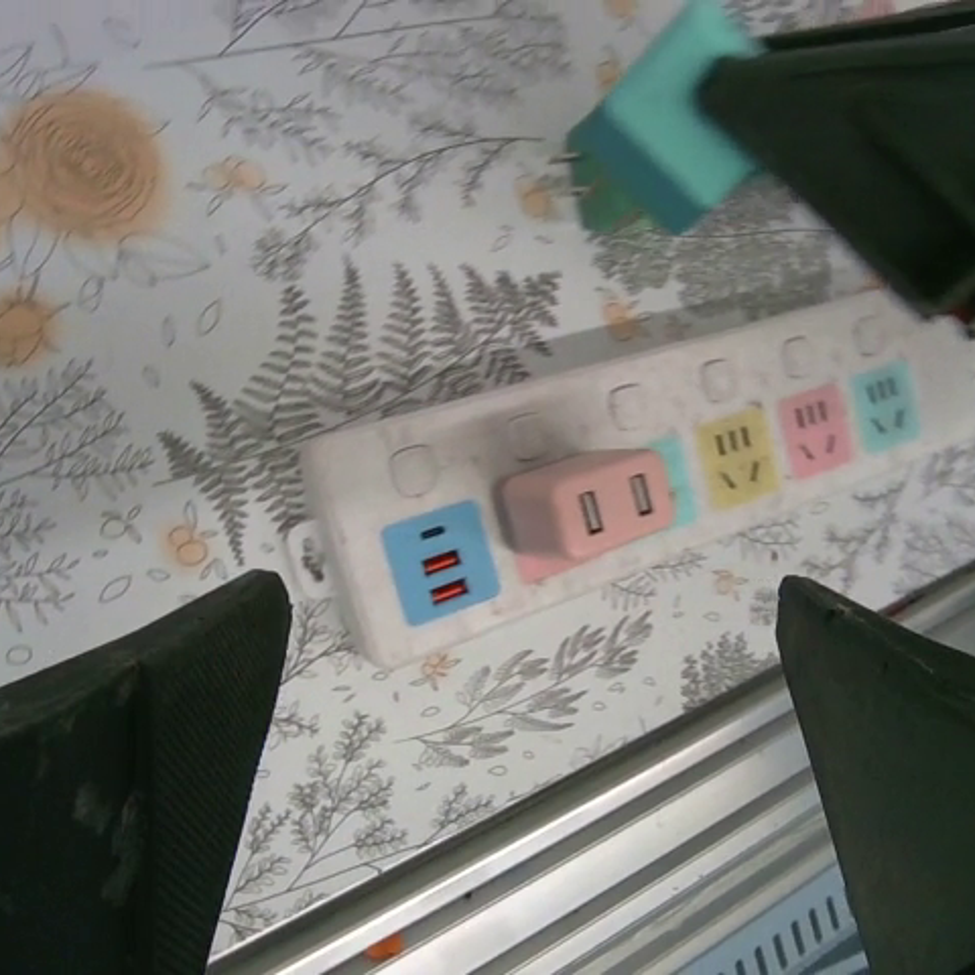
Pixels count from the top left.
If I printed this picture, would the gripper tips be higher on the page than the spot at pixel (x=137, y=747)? yes
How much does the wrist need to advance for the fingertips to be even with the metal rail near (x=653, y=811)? 30mm
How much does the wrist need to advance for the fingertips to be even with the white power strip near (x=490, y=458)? 98mm
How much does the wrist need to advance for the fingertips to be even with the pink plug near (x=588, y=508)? 62mm
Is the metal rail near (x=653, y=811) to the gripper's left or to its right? right
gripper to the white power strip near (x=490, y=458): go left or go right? left
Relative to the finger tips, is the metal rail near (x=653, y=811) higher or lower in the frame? lower
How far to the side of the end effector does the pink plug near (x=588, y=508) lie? 17mm to the right
